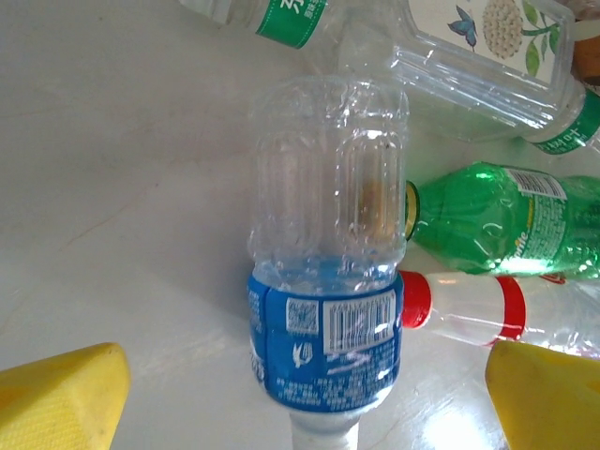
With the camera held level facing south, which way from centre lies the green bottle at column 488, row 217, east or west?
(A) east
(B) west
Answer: (B)
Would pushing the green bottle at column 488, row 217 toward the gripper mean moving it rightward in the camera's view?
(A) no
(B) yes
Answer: (A)
